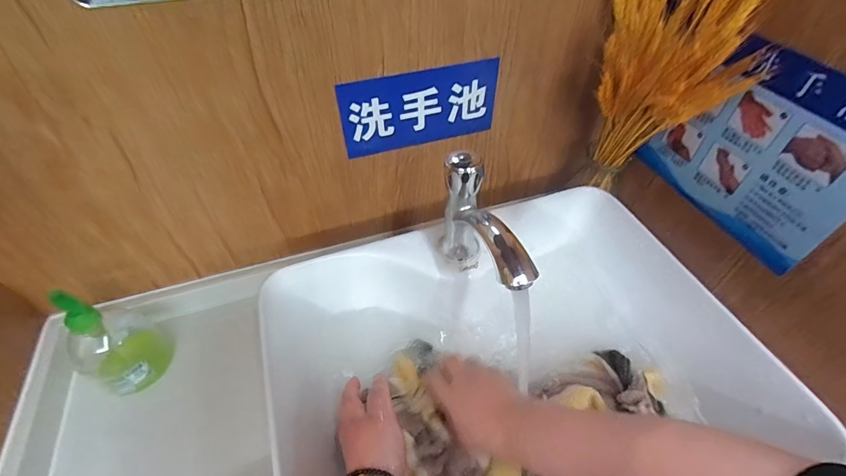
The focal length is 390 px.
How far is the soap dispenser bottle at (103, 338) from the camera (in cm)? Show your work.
Edges: (47, 295), (169, 366)
True span ≈ 16.8 cm
Apparent span = √((169 - 47)² + (366 - 295)²) = 141 px
Distance = focal length · true span / apparent span = 390 · 16.8 / 141 = 46.5 cm
